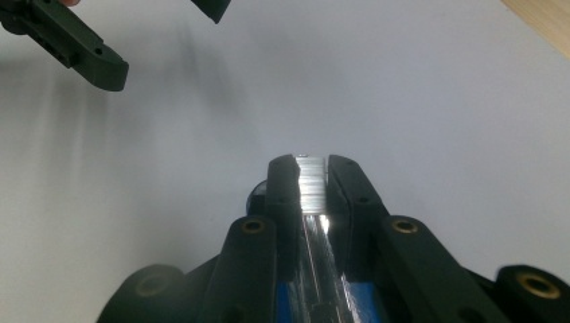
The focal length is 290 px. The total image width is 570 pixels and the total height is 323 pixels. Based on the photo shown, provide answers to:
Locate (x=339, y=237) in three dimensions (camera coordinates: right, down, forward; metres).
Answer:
(0.015, 0.021, 0.081)

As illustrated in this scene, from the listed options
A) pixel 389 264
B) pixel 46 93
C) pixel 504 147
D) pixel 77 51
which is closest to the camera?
pixel 389 264

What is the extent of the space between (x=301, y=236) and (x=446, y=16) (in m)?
0.276

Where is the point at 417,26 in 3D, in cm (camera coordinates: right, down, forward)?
(11.8, -12.0, 25.9)

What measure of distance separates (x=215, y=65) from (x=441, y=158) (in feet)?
0.609

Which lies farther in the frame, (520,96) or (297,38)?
(297,38)

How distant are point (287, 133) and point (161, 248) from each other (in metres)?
0.104

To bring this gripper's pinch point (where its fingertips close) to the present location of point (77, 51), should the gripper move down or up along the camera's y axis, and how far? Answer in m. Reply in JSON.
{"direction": "up", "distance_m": 0.054}

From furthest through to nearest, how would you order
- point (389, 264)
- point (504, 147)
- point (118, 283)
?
point (504, 147)
point (118, 283)
point (389, 264)

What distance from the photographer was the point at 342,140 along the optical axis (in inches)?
7.68

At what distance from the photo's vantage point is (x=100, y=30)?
28.1 centimetres

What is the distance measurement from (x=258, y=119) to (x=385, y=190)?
98mm

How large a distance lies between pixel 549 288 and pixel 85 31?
17.0 centimetres

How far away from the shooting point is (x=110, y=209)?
17.6 centimetres

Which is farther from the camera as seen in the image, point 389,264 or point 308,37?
point 308,37

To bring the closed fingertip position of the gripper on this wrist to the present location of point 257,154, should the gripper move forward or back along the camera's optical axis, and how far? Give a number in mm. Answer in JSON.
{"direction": "forward", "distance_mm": 80}

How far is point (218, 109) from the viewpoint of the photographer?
217 mm

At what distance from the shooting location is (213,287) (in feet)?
0.170

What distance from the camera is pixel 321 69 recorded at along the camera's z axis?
235 mm

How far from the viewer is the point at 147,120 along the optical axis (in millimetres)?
214

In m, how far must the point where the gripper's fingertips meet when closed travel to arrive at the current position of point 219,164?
0.093

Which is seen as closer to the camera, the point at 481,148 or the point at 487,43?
the point at 481,148

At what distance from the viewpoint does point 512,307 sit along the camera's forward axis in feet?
0.174

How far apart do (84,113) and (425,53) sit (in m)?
0.274

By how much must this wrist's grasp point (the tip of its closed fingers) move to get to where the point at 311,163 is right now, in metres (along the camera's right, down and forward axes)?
(0.000, -0.006, -0.019)

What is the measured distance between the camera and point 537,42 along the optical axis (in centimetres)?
23.7

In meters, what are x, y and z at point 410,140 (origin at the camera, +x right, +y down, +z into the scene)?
(0.083, -0.013, 0.192)
